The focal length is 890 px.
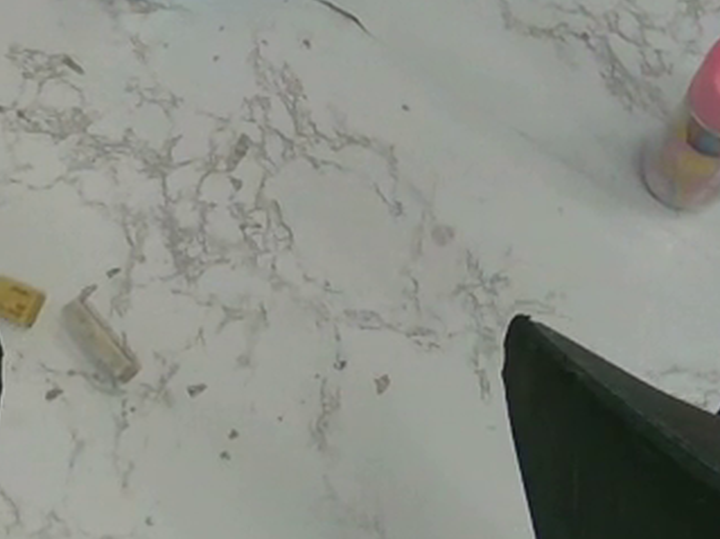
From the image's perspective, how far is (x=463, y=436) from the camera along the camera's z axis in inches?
18.95

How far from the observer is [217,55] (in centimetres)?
56.5

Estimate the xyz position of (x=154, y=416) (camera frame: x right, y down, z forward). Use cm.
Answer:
(-11.6, 8.3, 49.4)

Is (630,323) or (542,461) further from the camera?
(630,323)

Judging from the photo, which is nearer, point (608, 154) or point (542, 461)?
point (542, 461)

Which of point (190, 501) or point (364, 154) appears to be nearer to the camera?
point (190, 501)

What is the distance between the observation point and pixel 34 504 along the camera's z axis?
48.3 centimetres

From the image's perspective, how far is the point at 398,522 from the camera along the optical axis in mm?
470

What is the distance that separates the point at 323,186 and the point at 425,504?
0.190 metres

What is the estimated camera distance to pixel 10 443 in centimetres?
49.4

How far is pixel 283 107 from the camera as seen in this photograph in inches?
21.66

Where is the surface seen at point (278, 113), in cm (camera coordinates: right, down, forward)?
(-5.1, -9.7, 54.9)

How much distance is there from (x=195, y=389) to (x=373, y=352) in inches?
4.04

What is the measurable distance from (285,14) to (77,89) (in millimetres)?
146

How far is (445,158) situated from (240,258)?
135 mm

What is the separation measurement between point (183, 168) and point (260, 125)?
0.055 metres

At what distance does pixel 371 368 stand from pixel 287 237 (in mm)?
92

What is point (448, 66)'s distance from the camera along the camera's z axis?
1.808ft

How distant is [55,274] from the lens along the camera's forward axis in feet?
1.722

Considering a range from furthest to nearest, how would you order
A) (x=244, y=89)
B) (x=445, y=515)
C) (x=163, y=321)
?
1. (x=244, y=89)
2. (x=163, y=321)
3. (x=445, y=515)

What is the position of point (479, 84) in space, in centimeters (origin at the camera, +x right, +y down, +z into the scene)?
(7.2, -11.3, 54.5)

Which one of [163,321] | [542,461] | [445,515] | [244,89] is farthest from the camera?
[244,89]

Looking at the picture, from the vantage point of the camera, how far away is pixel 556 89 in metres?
0.541
